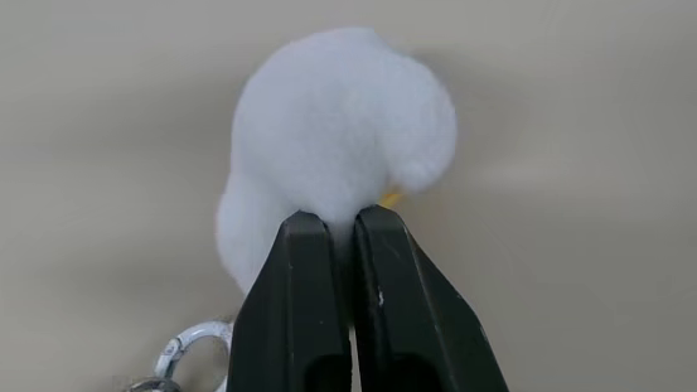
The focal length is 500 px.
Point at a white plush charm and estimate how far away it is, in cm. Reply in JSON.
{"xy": [345, 122], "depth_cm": 9.0}
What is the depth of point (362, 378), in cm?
7.5
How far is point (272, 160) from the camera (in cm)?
9.1
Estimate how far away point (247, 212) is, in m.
0.10
